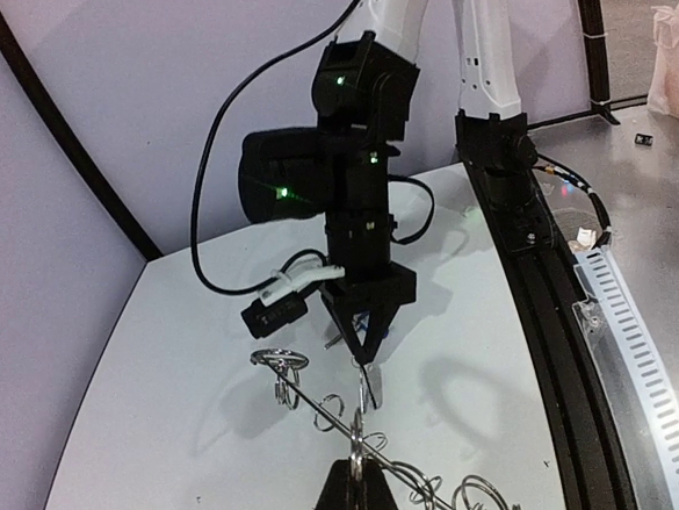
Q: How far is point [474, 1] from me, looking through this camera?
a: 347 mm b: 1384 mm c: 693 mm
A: a
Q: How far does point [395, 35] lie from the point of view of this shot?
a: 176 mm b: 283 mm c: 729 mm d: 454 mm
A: b
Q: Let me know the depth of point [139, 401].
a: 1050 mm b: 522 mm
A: b
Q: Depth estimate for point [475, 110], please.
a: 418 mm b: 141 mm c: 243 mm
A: a
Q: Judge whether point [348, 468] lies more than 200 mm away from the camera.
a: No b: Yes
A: a
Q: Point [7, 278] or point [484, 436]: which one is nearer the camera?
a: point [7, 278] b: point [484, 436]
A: b
